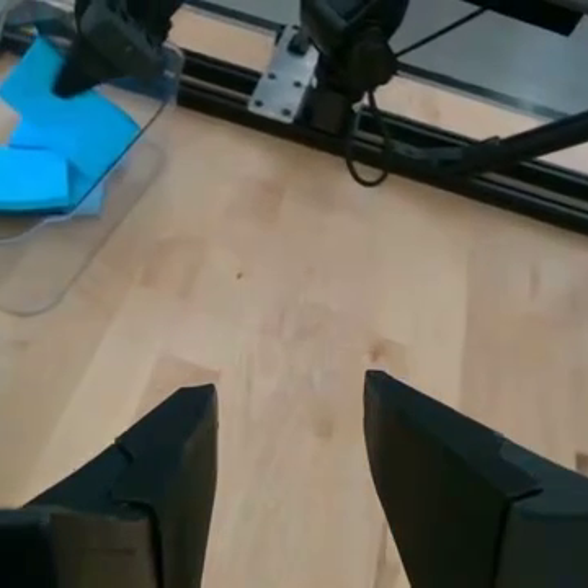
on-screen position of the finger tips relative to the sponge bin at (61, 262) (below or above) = Below
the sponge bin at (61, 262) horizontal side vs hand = Left
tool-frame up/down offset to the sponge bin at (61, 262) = Down: 6.7 cm
